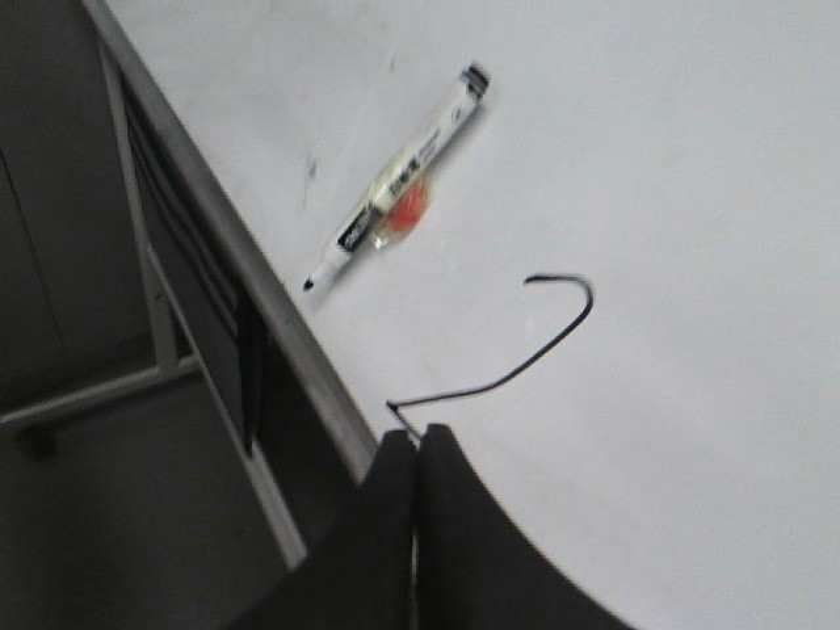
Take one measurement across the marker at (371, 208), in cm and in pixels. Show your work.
Actual span ≈ 14.1 cm
Edge pixels: (304, 290), (484, 72)
Span in pixels = √((484 − 304)² + (290 − 72)²) = 283 px
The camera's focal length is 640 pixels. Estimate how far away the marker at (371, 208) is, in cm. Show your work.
Depth = focal length × actual span ÷ span in pixels = 640 × 14.1 ÷ 283 = 31.9 cm
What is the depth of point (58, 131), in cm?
90.8
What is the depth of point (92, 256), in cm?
109.3
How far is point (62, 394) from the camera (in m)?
1.297
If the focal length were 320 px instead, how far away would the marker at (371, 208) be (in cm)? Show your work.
Depth = focal length × actual span ÷ span in pixels = 320 × 14.1 ÷ 283 = 15.9 cm
